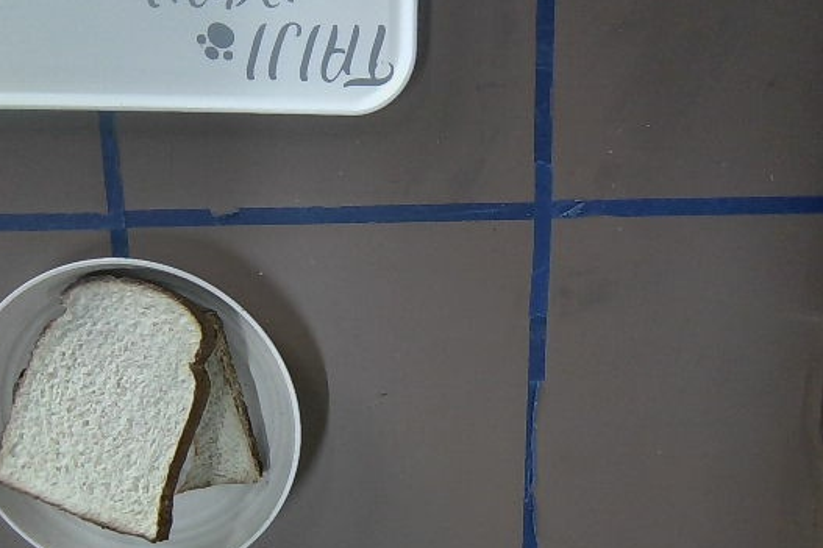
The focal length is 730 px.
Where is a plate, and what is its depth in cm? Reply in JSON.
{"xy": [220, 519], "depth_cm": 45.0}
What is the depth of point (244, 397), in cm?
43.6
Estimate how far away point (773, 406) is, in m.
0.44
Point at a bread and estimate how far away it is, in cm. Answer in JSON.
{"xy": [113, 384], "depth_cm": 40.3}
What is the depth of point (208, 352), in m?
0.40
